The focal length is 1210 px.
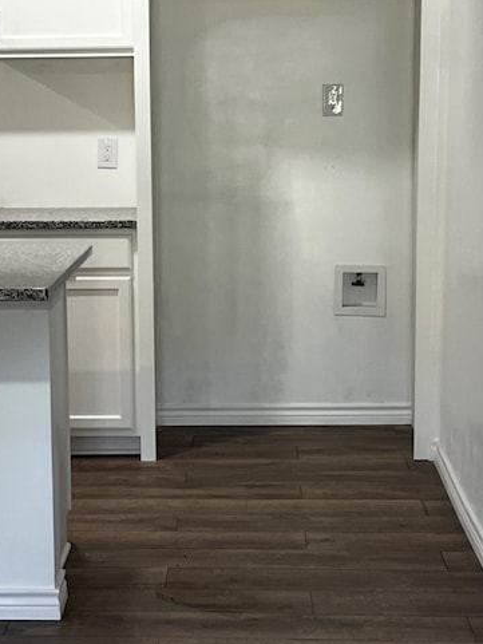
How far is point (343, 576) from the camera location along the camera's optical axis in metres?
3.32

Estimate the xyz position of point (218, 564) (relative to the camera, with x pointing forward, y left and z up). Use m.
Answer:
(3.41, 0.06, -0.68)

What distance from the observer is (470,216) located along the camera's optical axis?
145 inches

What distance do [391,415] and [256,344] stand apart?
61cm

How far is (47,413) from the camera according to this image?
2932 millimetres

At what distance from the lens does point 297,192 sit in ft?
15.5

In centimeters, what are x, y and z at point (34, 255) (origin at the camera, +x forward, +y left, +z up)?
(326, 56, 18)

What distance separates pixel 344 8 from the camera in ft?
15.0

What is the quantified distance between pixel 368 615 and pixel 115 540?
0.87 m

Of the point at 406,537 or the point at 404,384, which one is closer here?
the point at 406,537

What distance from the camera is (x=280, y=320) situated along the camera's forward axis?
15.7 ft

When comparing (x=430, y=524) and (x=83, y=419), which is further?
(x=83, y=419)

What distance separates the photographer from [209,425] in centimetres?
487

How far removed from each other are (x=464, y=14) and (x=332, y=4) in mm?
837

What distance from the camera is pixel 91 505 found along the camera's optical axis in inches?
154

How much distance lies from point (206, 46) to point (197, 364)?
1.24m

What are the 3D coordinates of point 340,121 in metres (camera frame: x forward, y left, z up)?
(4.66, -0.38, 0.77)

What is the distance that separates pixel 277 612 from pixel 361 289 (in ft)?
6.33

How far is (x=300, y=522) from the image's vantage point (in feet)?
12.3

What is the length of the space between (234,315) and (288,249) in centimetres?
33

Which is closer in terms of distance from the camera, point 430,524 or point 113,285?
point 430,524
